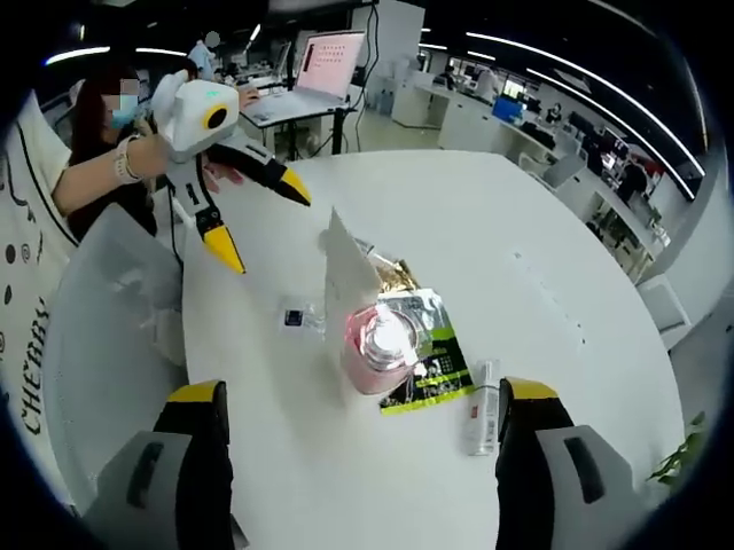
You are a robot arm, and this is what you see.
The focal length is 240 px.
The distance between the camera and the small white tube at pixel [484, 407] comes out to 217 mm.
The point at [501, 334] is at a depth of 312 mm.
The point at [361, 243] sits 353 mm from the camera.
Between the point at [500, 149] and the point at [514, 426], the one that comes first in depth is the point at [514, 426].
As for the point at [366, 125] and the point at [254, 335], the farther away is the point at [366, 125].
